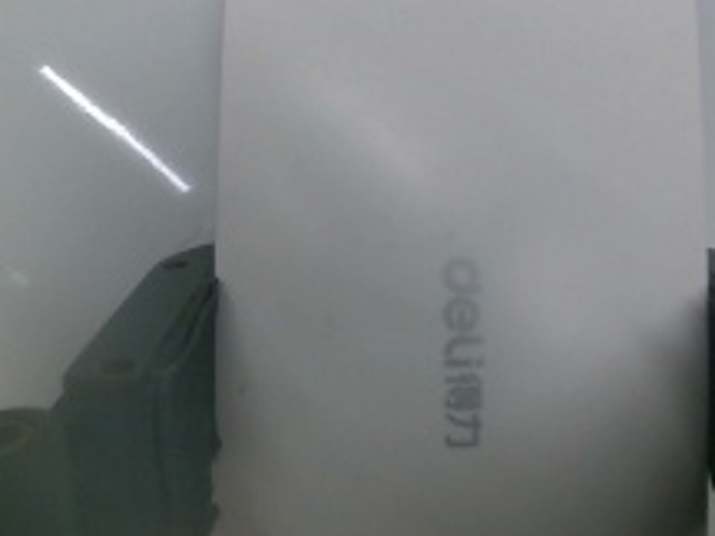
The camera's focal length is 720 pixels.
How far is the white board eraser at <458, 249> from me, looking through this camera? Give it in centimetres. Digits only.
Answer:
8.6
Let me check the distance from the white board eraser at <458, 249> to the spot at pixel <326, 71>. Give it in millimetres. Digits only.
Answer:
27
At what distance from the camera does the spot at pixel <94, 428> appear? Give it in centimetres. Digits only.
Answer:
7.0
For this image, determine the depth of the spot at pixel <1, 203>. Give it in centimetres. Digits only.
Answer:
11.9
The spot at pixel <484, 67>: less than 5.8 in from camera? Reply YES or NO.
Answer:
YES
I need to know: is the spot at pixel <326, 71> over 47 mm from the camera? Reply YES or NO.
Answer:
YES
